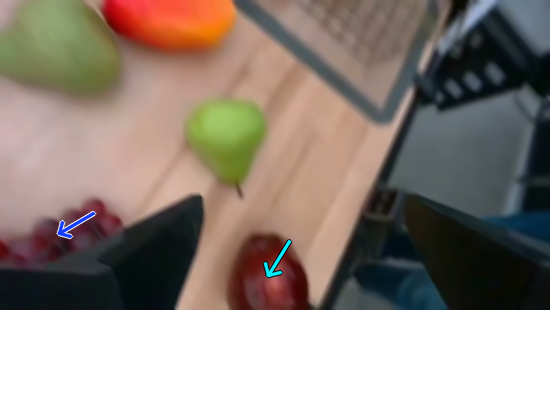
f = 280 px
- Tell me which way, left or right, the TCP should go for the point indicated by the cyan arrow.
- Left.
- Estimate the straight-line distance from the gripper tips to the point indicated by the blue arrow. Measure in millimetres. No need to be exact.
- ~210 mm.
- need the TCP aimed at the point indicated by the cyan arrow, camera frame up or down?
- Down.
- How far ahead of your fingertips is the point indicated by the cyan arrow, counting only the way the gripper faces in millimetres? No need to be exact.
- ~95 mm.
